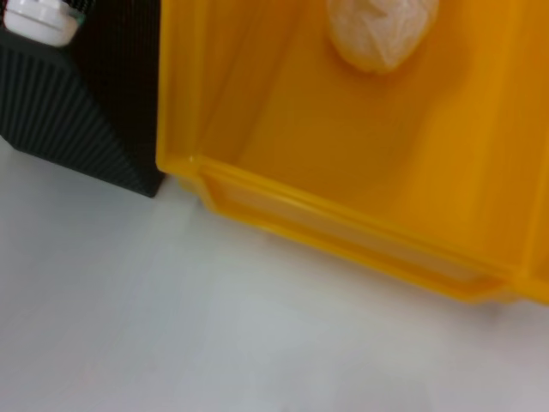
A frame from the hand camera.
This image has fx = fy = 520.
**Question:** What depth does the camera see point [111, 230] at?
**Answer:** Roughly 23.2 cm.

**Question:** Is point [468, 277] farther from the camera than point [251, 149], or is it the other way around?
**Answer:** Point [251, 149].

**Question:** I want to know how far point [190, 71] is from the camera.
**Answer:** Roughly 15.4 cm.

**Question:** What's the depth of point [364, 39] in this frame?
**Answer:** Roughly 22.8 cm.

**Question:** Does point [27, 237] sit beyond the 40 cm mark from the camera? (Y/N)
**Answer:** N.

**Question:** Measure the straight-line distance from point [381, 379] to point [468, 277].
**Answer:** Roughly 5.8 cm.

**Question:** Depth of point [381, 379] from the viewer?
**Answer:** Roughly 21.5 cm.

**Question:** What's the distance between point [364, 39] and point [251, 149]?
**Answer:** Roughly 7.1 cm.

